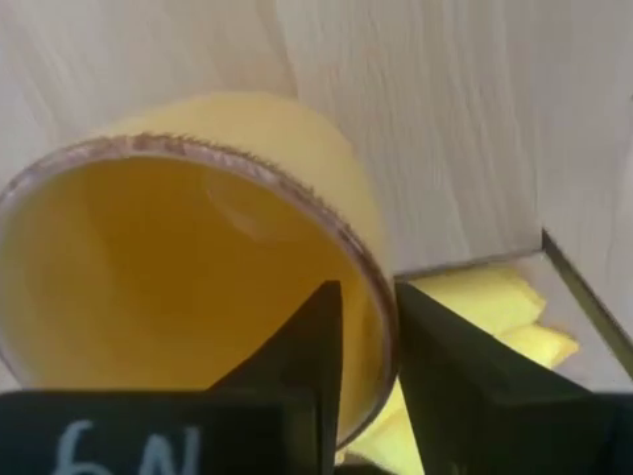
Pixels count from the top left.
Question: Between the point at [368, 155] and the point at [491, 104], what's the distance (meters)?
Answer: 0.059 meters.

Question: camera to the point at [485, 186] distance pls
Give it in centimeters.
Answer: 21.0 centimeters.

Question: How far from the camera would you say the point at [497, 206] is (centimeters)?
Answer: 21.4 centimeters.

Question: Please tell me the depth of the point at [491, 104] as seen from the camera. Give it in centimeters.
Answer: 19.2 centimeters.

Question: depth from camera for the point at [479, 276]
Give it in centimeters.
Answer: 23.1 centimeters.

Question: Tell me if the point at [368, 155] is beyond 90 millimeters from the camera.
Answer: Yes.

